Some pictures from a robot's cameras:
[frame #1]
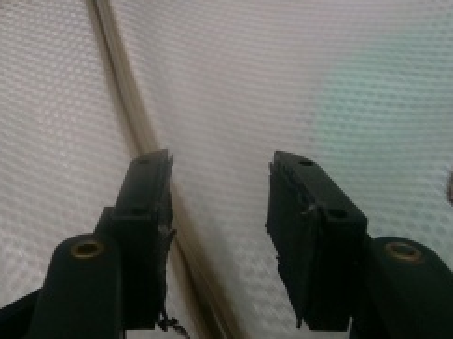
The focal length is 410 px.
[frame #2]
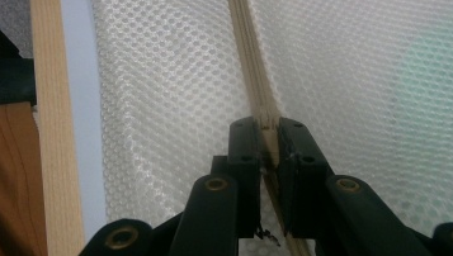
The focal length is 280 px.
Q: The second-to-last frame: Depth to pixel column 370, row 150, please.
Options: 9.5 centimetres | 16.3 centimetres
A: 16.3 centimetres
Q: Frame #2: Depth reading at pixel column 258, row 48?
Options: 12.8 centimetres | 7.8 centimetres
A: 12.8 centimetres
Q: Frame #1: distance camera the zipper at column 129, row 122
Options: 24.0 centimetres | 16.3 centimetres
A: 16.3 centimetres
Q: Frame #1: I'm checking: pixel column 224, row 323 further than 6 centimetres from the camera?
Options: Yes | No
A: Yes
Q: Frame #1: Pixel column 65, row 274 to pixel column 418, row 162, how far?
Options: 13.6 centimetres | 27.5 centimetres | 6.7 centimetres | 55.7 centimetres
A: 13.6 centimetres
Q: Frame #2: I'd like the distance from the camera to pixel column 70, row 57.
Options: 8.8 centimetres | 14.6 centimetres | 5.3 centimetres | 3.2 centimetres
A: 14.6 centimetres
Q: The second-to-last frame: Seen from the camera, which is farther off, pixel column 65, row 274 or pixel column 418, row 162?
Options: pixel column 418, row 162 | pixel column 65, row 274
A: pixel column 418, row 162
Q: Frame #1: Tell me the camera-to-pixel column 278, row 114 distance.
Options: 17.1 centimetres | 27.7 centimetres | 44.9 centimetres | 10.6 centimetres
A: 17.1 centimetres
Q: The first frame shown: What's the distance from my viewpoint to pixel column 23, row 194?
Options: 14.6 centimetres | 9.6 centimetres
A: 14.6 centimetres
